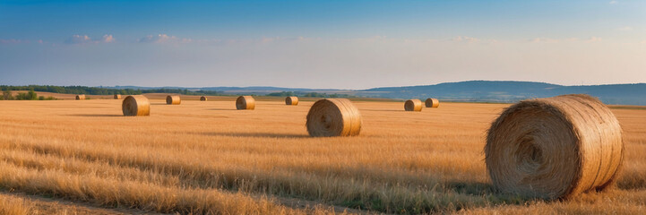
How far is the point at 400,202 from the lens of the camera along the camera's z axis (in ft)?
22.5

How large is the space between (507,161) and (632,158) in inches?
184

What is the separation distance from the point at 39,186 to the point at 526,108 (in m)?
7.32

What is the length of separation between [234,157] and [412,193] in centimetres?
442

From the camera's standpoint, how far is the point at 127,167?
950 centimetres

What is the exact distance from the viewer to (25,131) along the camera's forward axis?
16578 mm

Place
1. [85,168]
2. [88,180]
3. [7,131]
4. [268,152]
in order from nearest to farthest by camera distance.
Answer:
[88,180]
[85,168]
[268,152]
[7,131]

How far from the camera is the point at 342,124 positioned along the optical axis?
16.5m

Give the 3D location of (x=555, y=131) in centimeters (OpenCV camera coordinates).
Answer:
(335, 34, 768)

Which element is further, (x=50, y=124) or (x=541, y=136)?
(x=50, y=124)

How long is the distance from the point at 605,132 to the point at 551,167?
917 millimetres

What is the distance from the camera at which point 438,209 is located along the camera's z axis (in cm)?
647

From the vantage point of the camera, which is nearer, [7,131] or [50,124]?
[7,131]

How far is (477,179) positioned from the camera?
8.84 m

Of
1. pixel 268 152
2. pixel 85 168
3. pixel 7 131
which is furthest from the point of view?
pixel 7 131

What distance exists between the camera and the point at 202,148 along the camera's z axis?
1227 centimetres

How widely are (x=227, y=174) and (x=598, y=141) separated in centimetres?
553

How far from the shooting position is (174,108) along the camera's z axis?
39031 millimetres

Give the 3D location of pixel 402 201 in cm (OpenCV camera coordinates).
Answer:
(103, 121, 685)

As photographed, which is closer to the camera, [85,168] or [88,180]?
[88,180]

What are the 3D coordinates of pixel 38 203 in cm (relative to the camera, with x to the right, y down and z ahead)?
(-369, 125, 689)

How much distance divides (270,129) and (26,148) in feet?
27.4

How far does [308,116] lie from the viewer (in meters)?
17.6
